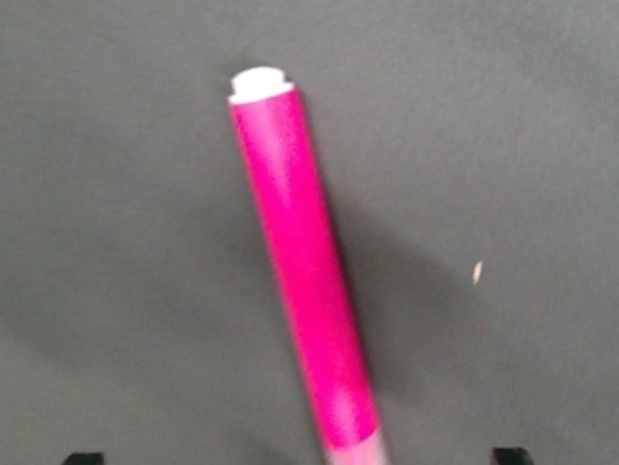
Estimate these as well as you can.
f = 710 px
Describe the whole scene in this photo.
A bright pink marker with a white end lies at a slant on a plain dark grey surface. A tiny pale speck is to its right, and two small black tips, probably the gripper's fingers, show at the bottom edge. The image is slightly blurry.
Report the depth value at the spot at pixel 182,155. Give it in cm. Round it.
18
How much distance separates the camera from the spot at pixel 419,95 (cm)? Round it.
16
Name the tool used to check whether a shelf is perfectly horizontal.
a spirit level
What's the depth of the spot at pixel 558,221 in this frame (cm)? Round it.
17
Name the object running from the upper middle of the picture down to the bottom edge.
a pink marker
